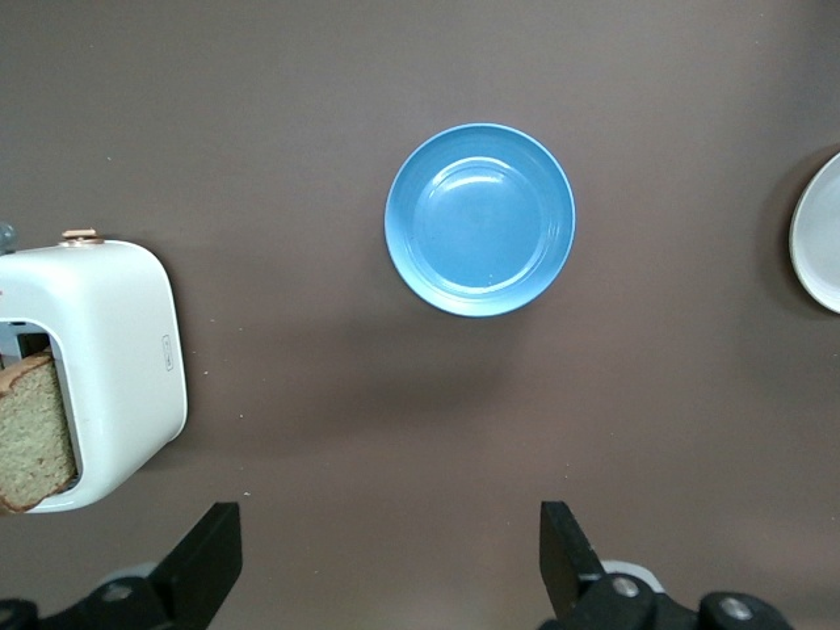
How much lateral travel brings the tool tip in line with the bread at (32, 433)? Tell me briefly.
Best guess: 29.8cm to the left.
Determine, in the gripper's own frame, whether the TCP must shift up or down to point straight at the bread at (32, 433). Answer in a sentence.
Move the gripper down.
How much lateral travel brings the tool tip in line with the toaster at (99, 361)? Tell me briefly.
Best guess: 26.3cm to the left.
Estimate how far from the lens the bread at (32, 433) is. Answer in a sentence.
It's 39.5cm away.
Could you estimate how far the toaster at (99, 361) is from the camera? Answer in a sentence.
I'd say 42.3cm.
